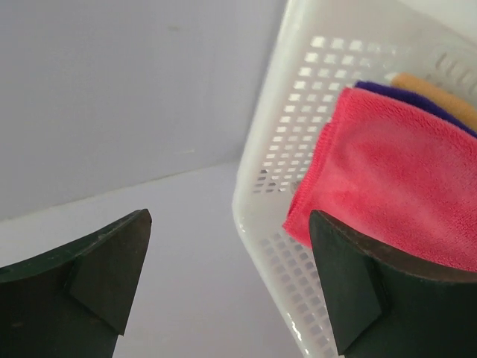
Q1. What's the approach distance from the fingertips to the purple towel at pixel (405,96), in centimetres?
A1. Approx. 9.0 cm

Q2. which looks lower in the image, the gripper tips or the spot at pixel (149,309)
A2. The spot at pixel (149,309)

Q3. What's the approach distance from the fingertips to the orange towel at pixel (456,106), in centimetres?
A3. Approx. 7.6 cm

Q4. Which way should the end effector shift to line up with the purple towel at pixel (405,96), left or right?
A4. Right

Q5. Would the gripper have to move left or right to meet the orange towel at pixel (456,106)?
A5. Right

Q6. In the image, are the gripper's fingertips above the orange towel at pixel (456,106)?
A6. No

